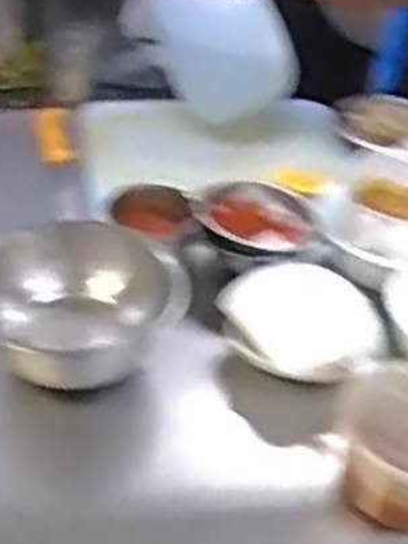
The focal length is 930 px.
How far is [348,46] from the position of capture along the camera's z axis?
1.68 metres

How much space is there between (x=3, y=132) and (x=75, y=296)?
1.757 ft

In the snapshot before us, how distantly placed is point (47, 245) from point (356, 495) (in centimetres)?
43.2

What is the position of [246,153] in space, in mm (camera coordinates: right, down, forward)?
(65, -184, 1452)

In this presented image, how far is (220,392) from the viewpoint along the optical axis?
1.04m

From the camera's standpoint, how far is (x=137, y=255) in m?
1.04

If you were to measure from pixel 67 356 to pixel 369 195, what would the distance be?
48.0 cm

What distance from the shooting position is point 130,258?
3.435ft

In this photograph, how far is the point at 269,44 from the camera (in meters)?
1.55

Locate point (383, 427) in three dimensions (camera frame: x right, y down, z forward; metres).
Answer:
(0.163, 0.142, 0.865)

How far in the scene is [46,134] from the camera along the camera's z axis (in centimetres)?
143.9

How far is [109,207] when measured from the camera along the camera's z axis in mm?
1174

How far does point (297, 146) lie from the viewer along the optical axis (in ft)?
4.79

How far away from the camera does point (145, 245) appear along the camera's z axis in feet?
3.39

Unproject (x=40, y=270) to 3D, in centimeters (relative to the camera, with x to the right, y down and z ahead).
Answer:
(-18.7, -0.1, 104.8)
